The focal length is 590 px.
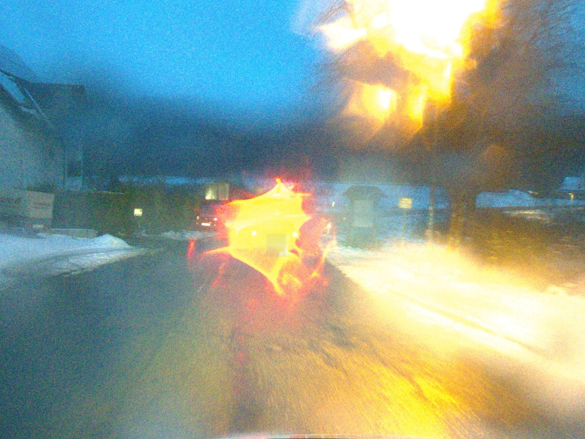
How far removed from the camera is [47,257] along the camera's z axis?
17.5 metres

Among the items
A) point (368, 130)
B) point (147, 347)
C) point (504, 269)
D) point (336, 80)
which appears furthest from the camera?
point (368, 130)

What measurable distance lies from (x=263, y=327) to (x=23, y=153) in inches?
1102

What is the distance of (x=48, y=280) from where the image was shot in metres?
13.6

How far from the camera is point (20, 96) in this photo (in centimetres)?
3170

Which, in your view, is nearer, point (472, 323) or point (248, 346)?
point (248, 346)

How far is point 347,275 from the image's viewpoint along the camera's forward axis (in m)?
15.8

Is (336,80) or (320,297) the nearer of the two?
(320,297)

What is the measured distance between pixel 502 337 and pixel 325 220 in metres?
36.0

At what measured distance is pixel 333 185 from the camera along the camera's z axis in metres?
43.5

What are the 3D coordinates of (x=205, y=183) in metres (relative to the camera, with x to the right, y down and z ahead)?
(-6.89, -2.70, 47.10)

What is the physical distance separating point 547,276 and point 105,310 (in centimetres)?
802

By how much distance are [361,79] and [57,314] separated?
11.4m

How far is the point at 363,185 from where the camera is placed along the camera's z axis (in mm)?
28027

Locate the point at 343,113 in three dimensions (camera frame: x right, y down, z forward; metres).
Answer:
(1.63, -3.24, 18.84)

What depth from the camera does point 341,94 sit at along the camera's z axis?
1744 centimetres

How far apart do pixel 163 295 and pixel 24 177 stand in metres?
24.2

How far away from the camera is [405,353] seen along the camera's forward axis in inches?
273

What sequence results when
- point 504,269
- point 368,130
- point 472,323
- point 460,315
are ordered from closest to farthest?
point 472,323 < point 460,315 < point 504,269 < point 368,130

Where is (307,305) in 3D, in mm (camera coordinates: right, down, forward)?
(269, 1452, 10456)

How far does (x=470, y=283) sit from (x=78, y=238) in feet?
51.5

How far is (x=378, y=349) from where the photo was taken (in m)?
6.87

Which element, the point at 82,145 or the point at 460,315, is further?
the point at 82,145
